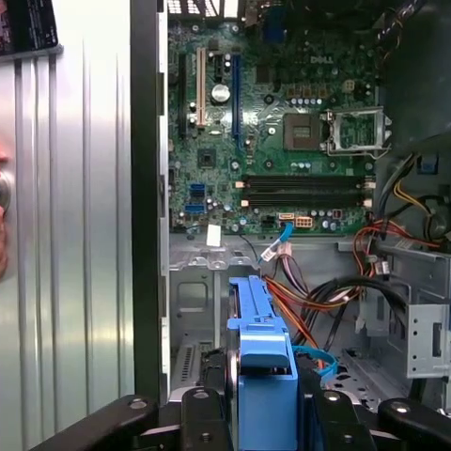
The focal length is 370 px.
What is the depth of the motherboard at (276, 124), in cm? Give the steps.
True span ≈ 22.4 cm
Edge pixels: (276, 38), (276, 232)
Apparent span = 232 − 38 = 194 px
Distance from the camera = focal length × true span / apparent span = 370 × 22.4 / 194 = 42.7 cm
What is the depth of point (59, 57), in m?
0.435
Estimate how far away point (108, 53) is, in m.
0.437
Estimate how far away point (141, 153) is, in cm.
27.1
